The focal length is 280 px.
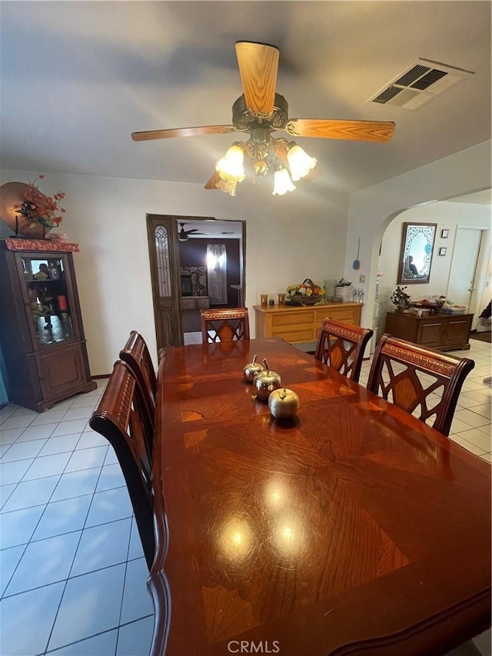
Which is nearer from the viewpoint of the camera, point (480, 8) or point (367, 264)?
point (480, 8)

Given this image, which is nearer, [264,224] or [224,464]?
[224,464]

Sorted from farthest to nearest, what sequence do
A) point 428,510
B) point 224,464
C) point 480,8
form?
1. point 480,8
2. point 224,464
3. point 428,510

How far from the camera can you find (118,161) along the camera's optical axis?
2773mm

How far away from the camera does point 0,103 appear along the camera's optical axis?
1.77 meters

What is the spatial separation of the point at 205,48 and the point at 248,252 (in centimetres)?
258

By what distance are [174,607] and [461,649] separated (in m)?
0.91

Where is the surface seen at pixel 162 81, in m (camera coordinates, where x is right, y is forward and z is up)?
(-0.46, 1.54, 1.37)

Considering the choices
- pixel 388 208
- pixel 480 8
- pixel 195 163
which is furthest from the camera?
pixel 388 208

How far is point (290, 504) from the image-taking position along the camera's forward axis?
2.50 feet

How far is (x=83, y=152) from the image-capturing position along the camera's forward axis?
2.54 meters

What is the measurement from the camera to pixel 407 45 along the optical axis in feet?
4.33

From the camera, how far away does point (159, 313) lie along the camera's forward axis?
3707 mm

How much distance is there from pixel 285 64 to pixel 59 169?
2.71 m

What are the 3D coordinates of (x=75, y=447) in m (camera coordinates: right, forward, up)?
(-1.39, 2.27, -0.97)

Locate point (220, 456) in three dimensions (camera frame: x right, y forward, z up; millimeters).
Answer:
(-89, 957, -441)

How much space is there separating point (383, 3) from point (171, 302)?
3194 millimetres

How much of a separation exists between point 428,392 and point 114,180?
145 inches

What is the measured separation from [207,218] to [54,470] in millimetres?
3050

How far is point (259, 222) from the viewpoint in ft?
12.6

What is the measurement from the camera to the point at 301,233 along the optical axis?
408 cm

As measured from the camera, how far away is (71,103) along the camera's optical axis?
5.82 ft

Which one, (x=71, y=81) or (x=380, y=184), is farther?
(x=380, y=184)
